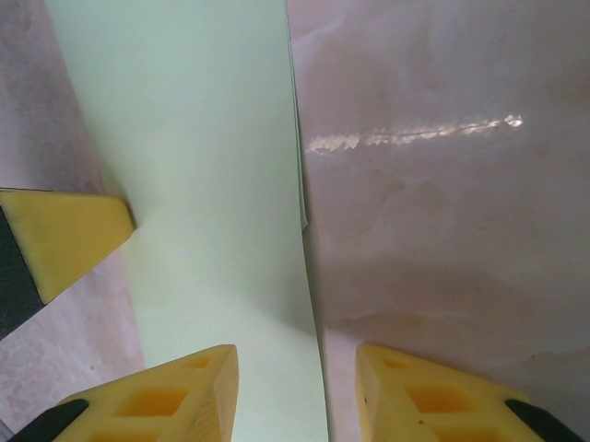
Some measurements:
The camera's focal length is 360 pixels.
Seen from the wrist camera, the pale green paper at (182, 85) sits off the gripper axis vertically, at 6.4 cm up.
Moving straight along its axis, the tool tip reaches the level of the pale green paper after 4.1 cm.
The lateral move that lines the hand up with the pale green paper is 3.2 cm left.
